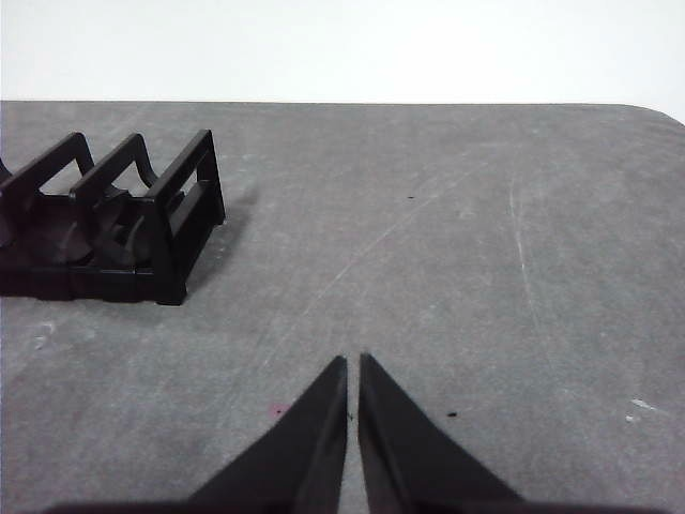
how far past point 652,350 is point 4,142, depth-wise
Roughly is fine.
Estimated 0.26 m.

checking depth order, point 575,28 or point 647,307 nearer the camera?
It's point 647,307.

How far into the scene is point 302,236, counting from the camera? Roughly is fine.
I'd estimate 0.39 m.

